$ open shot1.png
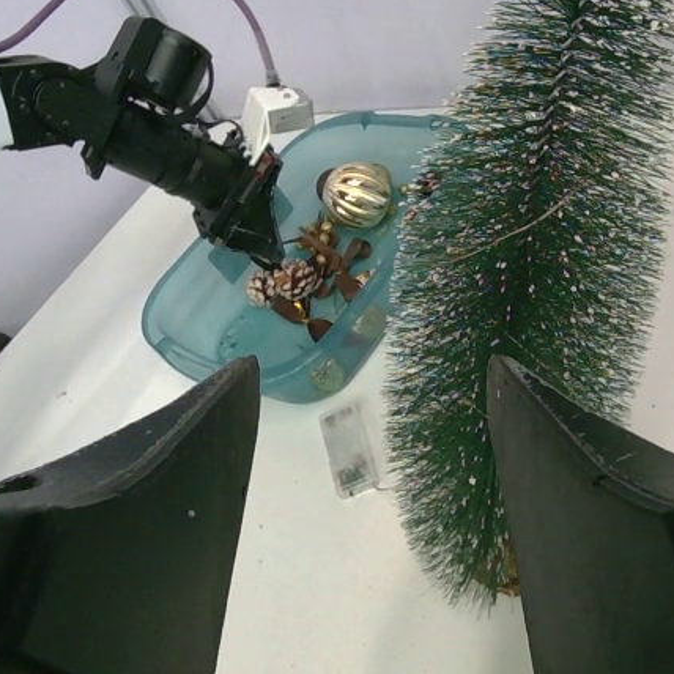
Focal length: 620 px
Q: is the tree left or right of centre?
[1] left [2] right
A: 2
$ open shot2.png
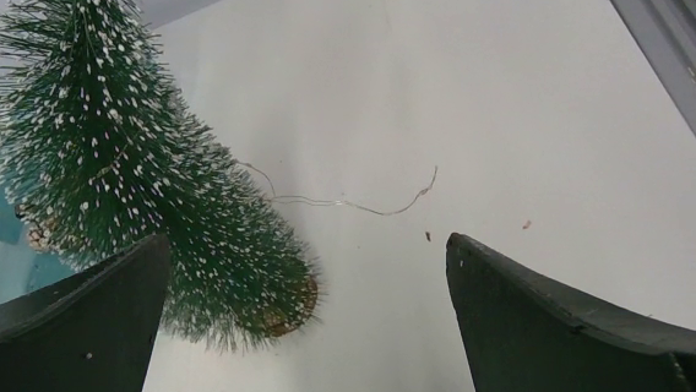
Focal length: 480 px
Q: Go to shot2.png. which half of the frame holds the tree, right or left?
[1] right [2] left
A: 2
